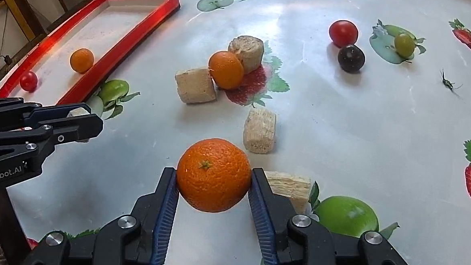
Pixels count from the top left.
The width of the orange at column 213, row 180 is 34 mm.
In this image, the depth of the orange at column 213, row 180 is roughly 103 mm.
